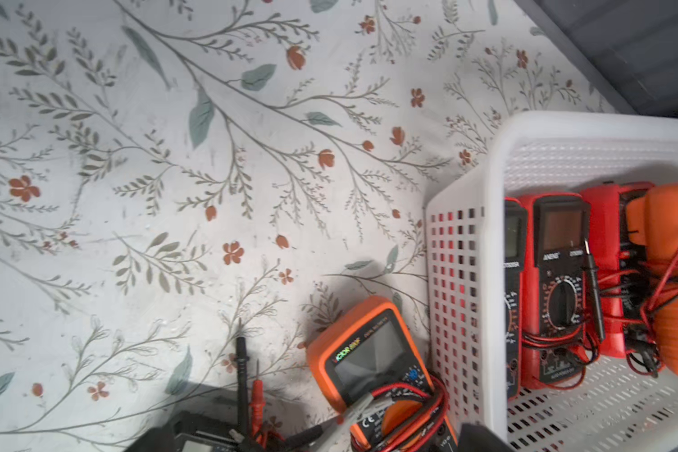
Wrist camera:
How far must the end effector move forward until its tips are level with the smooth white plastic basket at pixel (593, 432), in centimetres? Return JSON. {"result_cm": 11.9}
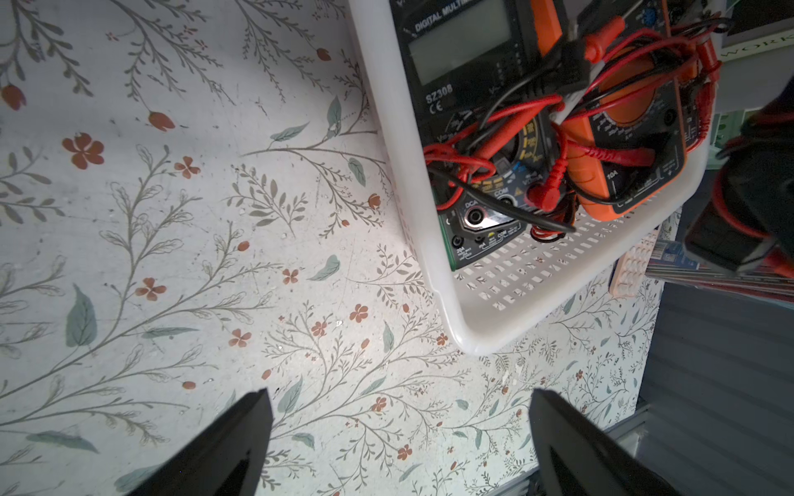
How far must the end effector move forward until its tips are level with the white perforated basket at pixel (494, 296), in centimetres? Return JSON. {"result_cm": 11.3}
